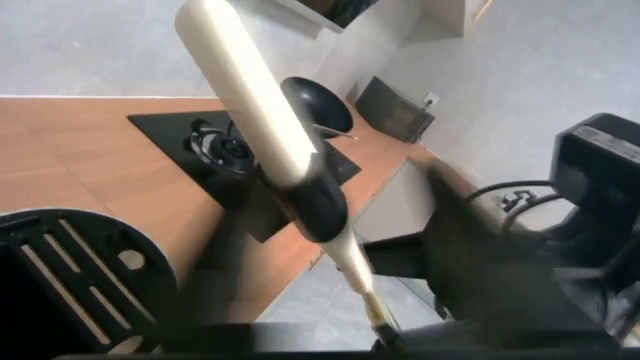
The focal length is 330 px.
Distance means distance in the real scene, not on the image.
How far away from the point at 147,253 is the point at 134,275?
0.020m

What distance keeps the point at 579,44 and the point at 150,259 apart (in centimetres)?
178.7

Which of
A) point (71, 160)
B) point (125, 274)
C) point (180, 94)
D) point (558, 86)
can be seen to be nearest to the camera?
point (125, 274)

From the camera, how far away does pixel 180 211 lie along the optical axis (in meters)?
0.597

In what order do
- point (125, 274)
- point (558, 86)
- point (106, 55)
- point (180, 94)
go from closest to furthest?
point (125, 274) → point (106, 55) → point (180, 94) → point (558, 86)

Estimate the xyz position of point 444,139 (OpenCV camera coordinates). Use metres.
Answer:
(0.641, -0.224, 1.666)

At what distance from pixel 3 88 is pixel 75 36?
0.537ft

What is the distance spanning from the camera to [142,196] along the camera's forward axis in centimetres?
57.1

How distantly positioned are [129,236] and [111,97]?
65.5 cm

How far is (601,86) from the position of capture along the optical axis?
1.376 meters

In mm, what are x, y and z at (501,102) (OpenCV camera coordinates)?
(859, -381, 1526)

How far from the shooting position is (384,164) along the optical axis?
4.325ft

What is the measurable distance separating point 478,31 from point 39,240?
1781 millimetres

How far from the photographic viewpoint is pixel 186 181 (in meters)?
0.673

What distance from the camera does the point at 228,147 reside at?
2.733 ft

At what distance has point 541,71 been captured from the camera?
143.5cm

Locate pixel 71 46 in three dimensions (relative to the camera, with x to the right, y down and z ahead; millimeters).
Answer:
(-481, -265, 624)

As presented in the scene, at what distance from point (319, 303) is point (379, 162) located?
0.922 meters

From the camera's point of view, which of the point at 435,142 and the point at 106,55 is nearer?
the point at 106,55

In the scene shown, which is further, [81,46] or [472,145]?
[472,145]

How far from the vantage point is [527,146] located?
60.11 inches

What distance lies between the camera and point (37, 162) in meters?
0.499

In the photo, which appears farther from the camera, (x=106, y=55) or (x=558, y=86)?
(x=558, y=86)
